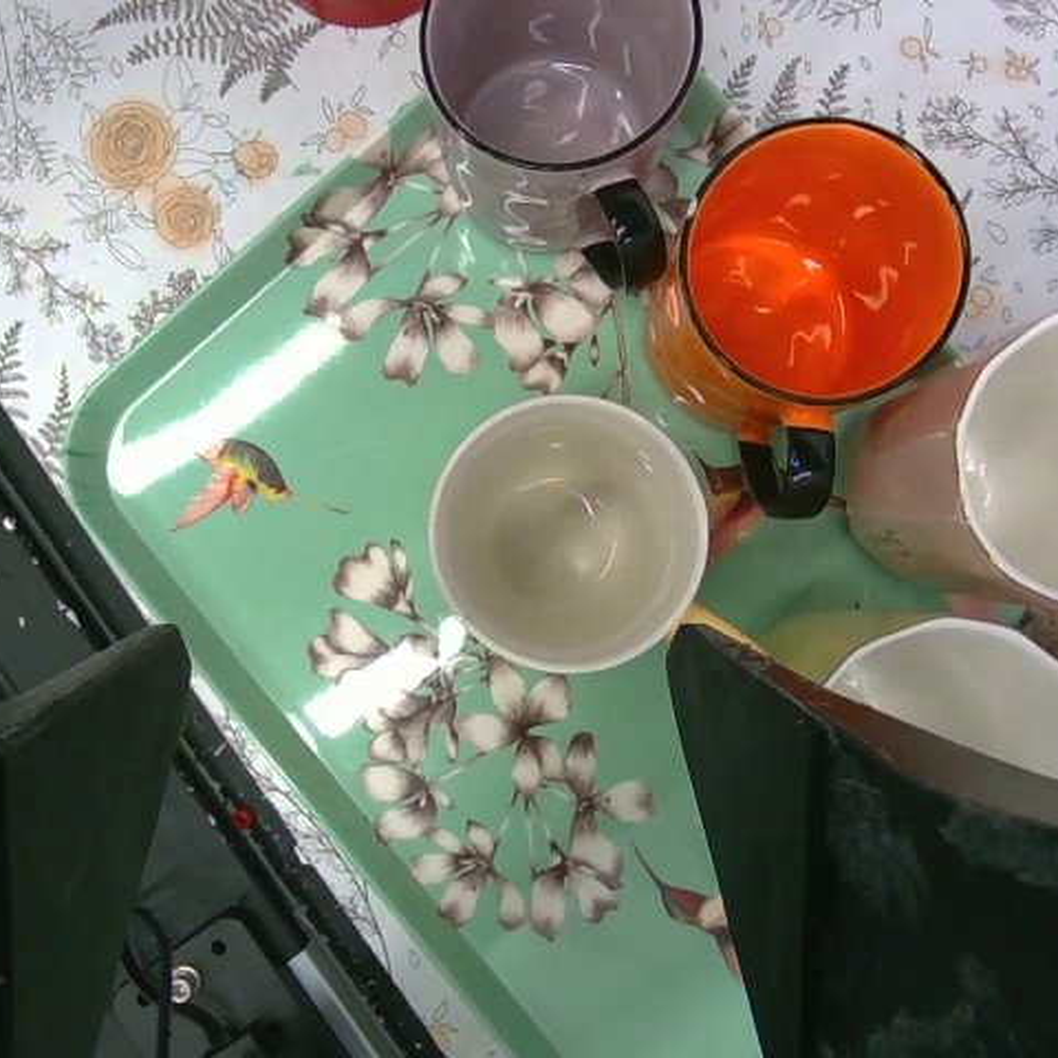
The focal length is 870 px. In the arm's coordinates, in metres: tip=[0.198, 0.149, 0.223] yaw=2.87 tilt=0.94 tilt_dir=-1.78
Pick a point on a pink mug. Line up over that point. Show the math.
Pink mug: at (968, 505)
Where the gripper would land: (457, 628)
Error right in the picture ≈ 0.140 m
Error up in the picture ≈ 0.032 m
Picture right, in the arm's axes = (cos(yaw), sin(yaw)) = (cos(2.87), sin(2.87)) = (-0.963, 0.268)
Picture up, in the arm's axes = (-sin(yaw), cos(yaw)) = (-0.268, -0.963)
Move = error right · picture right + error up · picture up = 0.140 · (-0.963, 0.268) + 0.032 · (-0.268, -0.963) = (-0.143, 0.007) m
Goal = tip + move = (0.198, 0.149) + (-0.143, 0.007) = (0.055, 0.156) m
Distance to move = √((-0.143)² + 0.007²) = 0.143 m
Already lined up (within 0.02 m)? 0.143 ≥ 0.02, so no
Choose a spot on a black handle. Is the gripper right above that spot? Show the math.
Black handle: at (631, 263)
Where the gripper would land: (457, 628)
Error right in the picture ≈ 0.058 m
Error up in the picture ≈ 0.117 m
Picture right, in the arm's axes = (cos(yaw), sin(yaw)) = (cos(2.87), sin(2.87)) = (-0.963, 0.268)
Picture up, in the arm's axes = (-sin(yaw), cos(yaw)) = (-0.268, -0.963)
Move = error right · picture right + error up · picture up = 0.058 · (-0.963, 0.268) + 0.117 · (-0.268, -0.963) = (-0.087, -0.097) m
Goal = tip + move = (0.198, 0.149) + (-0.087, -0.097) = (0.111, 0.052) m
Distance to move = √((-0.087)² + (-0.097)²) = 0.130 m
Lined up (within 0.02 m)? 0.130 ≥ 0.02, so no
